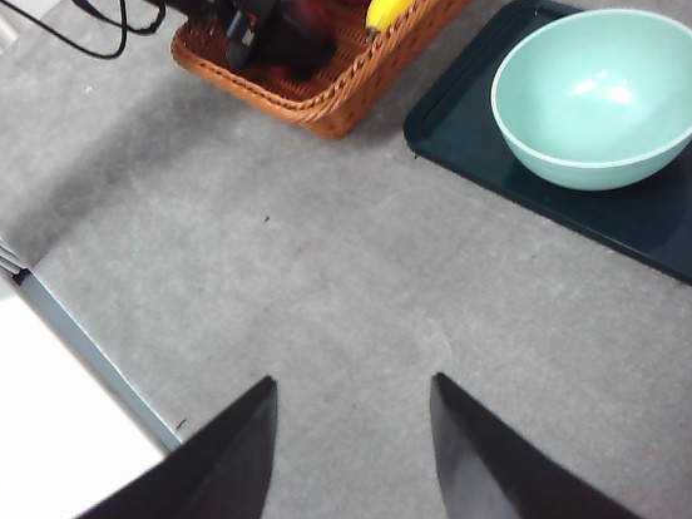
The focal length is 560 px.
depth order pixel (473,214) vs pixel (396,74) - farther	pixel (396,74)
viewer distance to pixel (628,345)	30.9 centimeters
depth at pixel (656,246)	32.6 centimeters
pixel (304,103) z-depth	39.0 centimeters
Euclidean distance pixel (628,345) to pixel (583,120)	15.9 centimeters
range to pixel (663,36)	33.8 centimeters
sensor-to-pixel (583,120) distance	38.2 centimeters
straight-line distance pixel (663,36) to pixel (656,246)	12.7 centimeters
